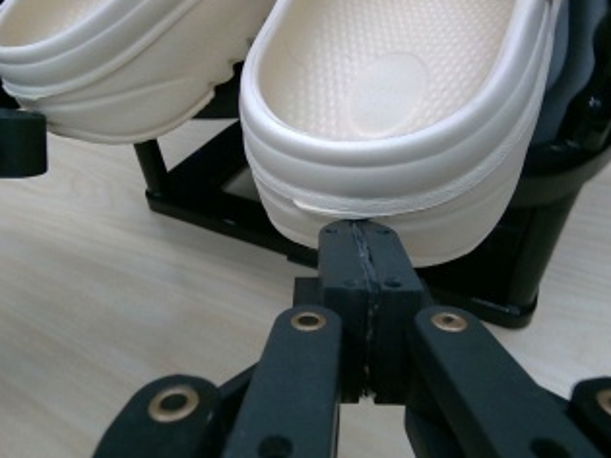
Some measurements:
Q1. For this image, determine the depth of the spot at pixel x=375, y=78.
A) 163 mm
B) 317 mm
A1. A

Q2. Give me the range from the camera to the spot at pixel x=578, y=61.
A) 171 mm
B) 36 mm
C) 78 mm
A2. A

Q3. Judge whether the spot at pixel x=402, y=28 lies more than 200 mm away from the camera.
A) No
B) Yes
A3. A

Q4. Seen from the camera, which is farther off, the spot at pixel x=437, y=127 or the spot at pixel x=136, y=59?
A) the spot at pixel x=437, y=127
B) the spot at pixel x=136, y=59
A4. B

